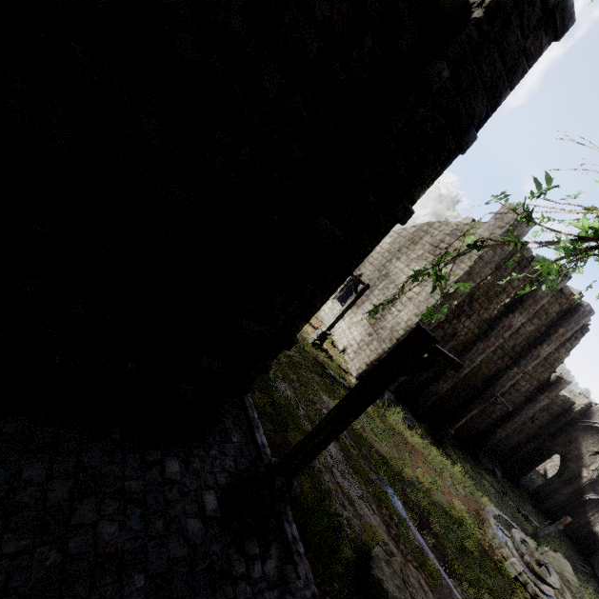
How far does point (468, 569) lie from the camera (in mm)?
10159

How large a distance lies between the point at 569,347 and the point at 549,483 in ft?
42.3

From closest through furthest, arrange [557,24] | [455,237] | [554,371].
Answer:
[557,24], [455,237], [554,371]

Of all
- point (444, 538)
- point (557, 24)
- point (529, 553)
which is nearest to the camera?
point (557, 24)

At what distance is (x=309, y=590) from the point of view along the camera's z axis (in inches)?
211

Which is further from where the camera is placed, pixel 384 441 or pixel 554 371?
pixel 554 371

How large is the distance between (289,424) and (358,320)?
11943 mm

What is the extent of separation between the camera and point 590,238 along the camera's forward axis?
174 centimetres

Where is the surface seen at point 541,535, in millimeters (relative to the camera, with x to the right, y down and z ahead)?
(13051, 12725, 16415)

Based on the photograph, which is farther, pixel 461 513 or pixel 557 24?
pixel 461 513

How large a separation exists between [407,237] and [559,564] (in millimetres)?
18807

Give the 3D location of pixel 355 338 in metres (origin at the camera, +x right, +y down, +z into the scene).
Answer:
(3.75, 2.60, 20.15)

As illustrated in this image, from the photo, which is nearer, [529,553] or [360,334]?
[529,553]

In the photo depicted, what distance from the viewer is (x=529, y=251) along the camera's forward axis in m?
16.4

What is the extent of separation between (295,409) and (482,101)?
393 inches

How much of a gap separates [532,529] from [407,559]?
1523cm

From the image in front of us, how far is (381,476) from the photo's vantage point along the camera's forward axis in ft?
36.6

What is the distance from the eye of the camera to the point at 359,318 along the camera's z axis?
20.9 metres

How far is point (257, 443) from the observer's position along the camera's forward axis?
24.1ft

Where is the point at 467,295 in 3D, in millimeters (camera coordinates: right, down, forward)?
(9397, -202, 17000)

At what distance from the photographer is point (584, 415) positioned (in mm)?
24588

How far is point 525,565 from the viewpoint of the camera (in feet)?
40.5

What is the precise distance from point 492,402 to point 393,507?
1131cm
